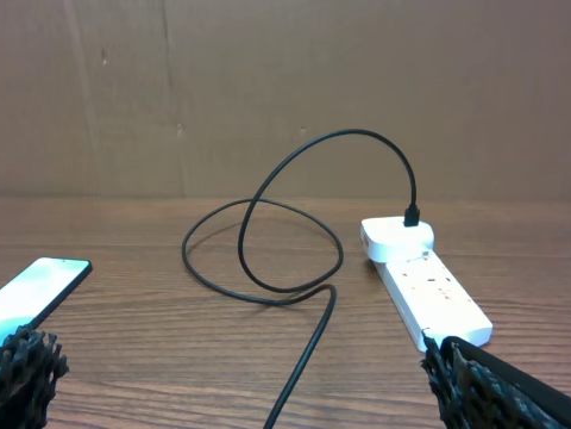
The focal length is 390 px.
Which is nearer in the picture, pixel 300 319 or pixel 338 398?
pixel 338 398

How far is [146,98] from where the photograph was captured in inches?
22.42

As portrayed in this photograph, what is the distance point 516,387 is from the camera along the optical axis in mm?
74

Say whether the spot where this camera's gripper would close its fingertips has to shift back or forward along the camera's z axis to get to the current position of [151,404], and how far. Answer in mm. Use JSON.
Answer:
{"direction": "forward", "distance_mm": 187}

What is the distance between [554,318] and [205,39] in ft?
1.705

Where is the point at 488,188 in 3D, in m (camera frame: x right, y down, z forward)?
(0.312, -0.040, 0.625)

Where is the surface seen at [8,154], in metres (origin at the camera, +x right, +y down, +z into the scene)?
(-0.472, -0.103, 0.614)

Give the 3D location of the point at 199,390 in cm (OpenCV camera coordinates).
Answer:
(-6.7, 13.7, 29.5)

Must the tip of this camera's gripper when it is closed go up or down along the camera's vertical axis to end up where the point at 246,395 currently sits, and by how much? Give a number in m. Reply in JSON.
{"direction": "down", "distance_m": 0.103}

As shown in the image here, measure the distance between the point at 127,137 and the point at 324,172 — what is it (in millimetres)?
318

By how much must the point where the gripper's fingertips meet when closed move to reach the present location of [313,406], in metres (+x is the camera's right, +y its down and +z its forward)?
(0.029, 0.107, 0.192)

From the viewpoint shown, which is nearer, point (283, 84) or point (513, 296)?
point (513, 296)

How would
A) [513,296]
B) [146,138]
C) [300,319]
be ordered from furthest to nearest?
[146,138], [513,296], [300,319]

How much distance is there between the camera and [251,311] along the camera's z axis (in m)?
0.379

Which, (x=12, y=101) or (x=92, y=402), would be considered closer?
(x=92, y=402)

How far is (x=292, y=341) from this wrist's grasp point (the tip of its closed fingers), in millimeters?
262

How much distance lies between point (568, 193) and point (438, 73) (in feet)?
0.933

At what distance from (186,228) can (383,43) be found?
370 mm

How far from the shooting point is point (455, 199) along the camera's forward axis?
24.62 inches

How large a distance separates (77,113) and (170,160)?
0.162 meters

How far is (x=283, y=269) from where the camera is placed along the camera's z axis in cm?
44.5

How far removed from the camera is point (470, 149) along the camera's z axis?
59.8 cm

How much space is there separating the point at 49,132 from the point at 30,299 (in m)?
0.336

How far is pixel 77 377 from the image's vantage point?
0.989ft

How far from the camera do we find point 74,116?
22.93 inches

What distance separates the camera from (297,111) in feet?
1.887

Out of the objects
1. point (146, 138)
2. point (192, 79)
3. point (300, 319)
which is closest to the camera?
point (300, 319)
